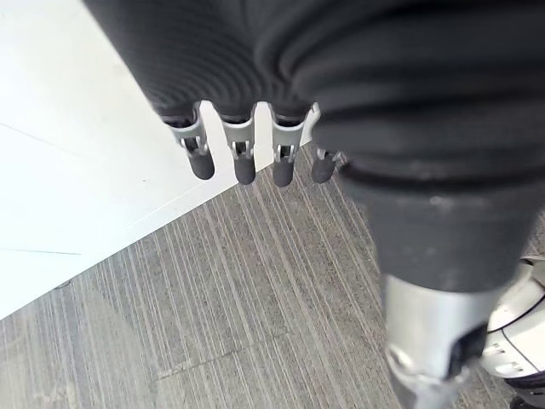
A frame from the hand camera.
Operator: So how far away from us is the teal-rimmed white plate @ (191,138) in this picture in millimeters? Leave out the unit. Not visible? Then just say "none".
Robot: none
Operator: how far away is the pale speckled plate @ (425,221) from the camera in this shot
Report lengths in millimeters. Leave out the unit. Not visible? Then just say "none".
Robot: none
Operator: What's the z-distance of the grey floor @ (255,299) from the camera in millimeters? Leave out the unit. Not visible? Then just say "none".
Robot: 618
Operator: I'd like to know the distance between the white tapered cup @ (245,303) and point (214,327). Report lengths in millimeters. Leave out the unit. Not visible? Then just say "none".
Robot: none
